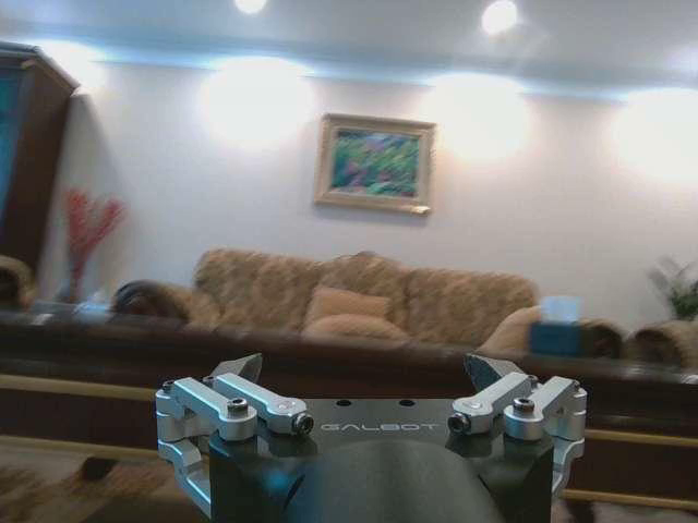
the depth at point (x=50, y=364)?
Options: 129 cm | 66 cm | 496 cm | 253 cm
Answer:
66 cm
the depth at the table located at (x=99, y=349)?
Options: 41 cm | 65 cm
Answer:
65 cm
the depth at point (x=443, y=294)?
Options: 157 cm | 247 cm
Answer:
247 cm
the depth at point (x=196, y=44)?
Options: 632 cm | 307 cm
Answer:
307 cm
